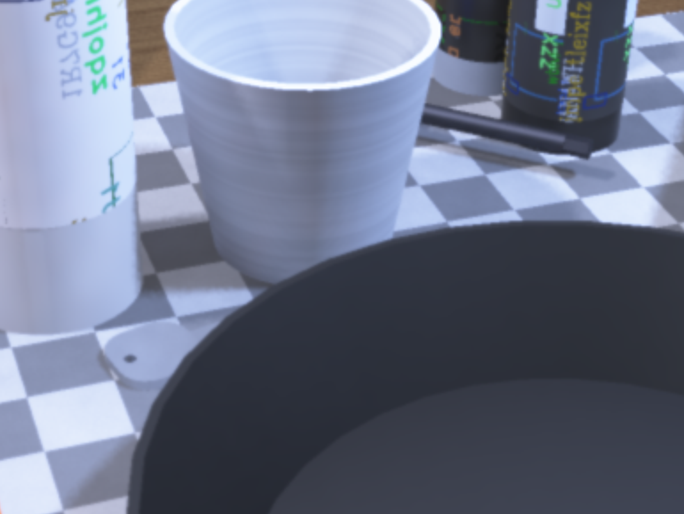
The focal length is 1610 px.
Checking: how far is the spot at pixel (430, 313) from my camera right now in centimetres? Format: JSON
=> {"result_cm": 48.6}
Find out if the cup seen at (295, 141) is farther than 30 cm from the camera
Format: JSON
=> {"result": true}
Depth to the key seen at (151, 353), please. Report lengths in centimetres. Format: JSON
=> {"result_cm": 50.4}
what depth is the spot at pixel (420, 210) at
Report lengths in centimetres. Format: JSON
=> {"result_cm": 58.4}
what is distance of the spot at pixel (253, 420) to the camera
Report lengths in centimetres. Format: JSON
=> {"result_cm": 44.6}
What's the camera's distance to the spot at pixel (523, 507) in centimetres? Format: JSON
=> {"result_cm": 44.6}
